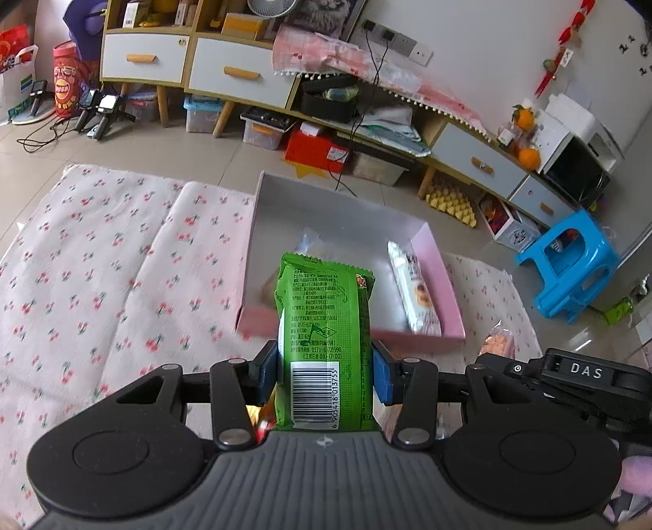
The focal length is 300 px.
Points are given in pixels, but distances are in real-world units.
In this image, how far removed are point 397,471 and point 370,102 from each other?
1194mm

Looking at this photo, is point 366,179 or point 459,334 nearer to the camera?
point 459,334

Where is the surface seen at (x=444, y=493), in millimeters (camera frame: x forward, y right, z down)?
(41, 22, 39)

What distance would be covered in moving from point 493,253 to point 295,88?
1083 millimetres

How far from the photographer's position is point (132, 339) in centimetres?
22.7

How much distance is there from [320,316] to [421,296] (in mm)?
258

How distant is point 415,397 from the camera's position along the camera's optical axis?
76mm

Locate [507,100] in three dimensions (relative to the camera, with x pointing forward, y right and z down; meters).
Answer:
(1.029, 0.856, -0.814)

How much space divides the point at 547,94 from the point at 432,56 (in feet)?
2.00

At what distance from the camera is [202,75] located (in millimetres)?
805

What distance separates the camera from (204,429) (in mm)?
207

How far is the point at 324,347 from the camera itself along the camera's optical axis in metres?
0.12

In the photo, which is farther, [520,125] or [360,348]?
[520,125]

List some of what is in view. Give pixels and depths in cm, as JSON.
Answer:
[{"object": "loose orange snack packet", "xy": [497, 343], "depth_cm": 21.9}, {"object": "green snack packet", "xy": [324, 326], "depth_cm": 12.4}, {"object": "white cookie packet", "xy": [414, 292], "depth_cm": 35.6}, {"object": "blue stool", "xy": [571, 269], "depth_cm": 98.5}, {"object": "cherry-print cloth", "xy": [102, 265], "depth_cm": 25.4}, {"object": "shallow pink box", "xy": [438, 261], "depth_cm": 39.1}]

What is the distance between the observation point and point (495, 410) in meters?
0.06

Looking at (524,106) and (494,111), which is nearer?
(524,106)

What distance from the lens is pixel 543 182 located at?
3.477ft

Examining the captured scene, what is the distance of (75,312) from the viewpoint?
0.21 metres
